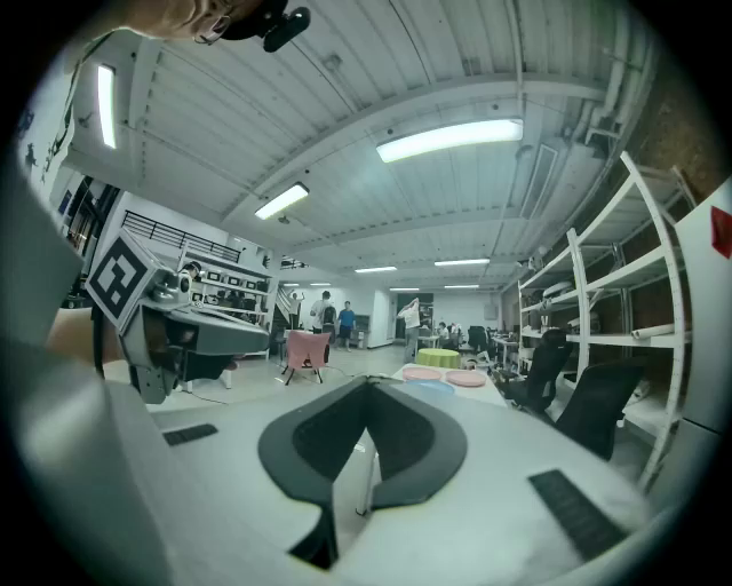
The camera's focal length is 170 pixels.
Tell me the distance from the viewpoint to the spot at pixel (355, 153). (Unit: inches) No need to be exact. 66
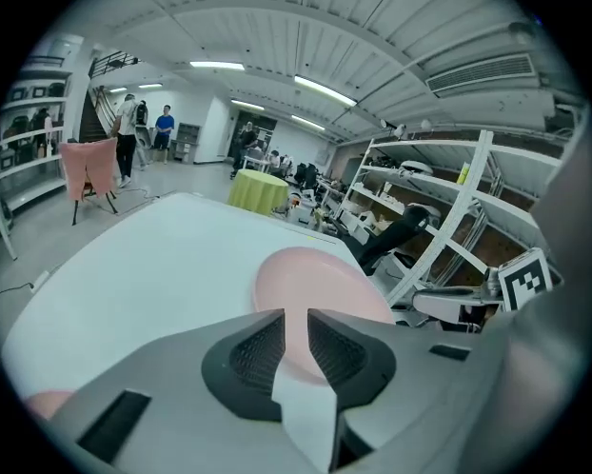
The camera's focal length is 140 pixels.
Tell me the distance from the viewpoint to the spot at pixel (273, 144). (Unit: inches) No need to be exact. 201
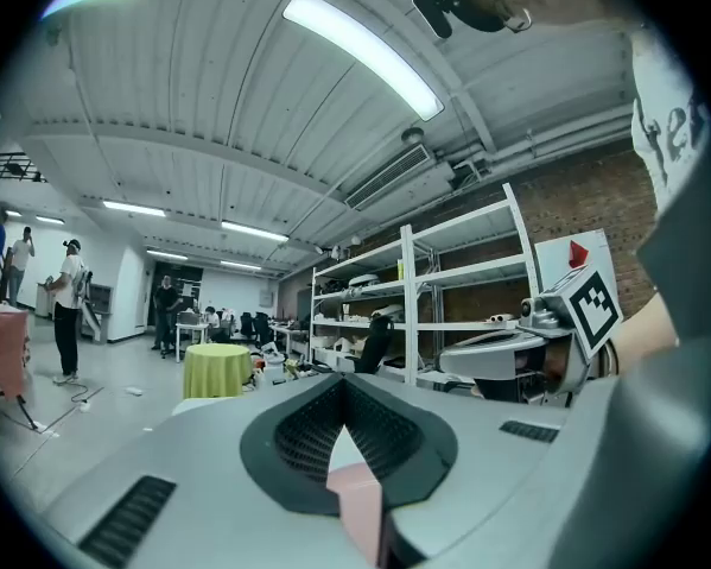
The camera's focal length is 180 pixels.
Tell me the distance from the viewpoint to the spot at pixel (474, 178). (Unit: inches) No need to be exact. 65
